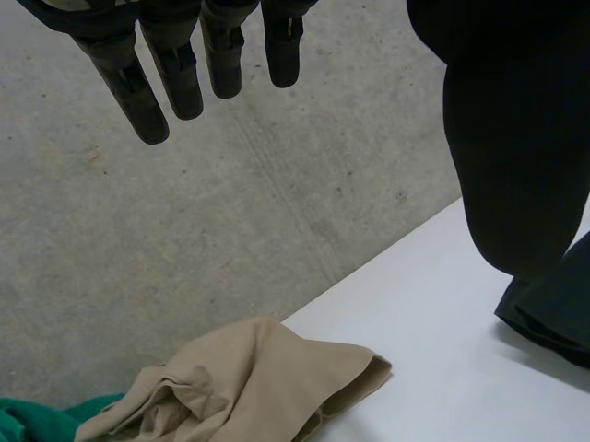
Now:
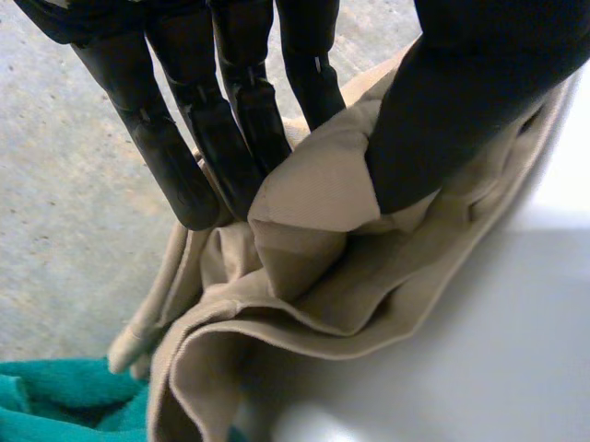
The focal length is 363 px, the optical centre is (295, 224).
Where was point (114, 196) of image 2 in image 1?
[125, 302]
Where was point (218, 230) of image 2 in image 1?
[158, 406]
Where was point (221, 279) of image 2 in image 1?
[151, 430]
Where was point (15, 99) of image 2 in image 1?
[92, 223]
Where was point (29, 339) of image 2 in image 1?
[33, 376]
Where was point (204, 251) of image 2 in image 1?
[148, 410]
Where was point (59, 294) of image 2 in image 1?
[64, 353]
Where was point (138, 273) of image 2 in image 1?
[119, 356]
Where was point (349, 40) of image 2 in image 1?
[327, 243]
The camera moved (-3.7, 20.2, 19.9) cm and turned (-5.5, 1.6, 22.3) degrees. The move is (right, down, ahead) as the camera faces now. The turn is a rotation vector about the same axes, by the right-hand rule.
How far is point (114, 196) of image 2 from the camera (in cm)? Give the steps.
Match in image 1: (125, 302)
Lens distortion: small
Without the rotation = (125, 302) rotated by (5.5, -1.6, -22.3) degrees = (152, 327)
Shift in y = 327 - 196 = 131 px
Pixels from centre = 327 - 224 = 103 px
Depth = (focal length * move down - pixels from centre * move ahead) / shift = (363 * 20.2 - 103 * 19.9) / 131 = (7332.6 - 2049.7) / 131 = 5282.9 / 131 = 40.3 cm
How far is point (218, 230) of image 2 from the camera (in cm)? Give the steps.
Match in image 1: (158, 406)
Lens distortion: small
Without the rotation = (158, 406) rotated by (5.5, -1.6, -22.3) degrees = (223, 404)
Shift in y = 404 - 230 = 174 px
Pixels from centre = 404 - 224 = 180 px
Depth = (focal length * move down - pixels from centre * move ahead) / shift = (363 * 20.2 - 180 * 19.9) / 174 = (7332.6 - 3582) / 174 = 3750.6 / 174 = 21.6 cm
